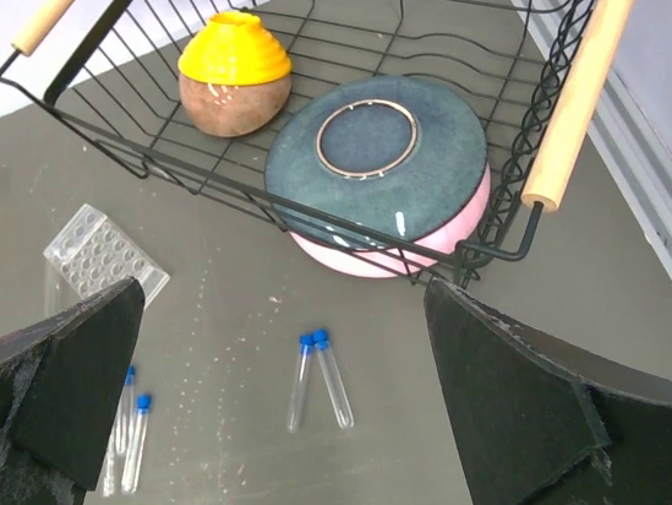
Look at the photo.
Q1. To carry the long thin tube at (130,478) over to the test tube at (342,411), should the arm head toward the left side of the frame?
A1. No

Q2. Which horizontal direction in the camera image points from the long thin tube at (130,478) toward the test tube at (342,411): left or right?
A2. Right

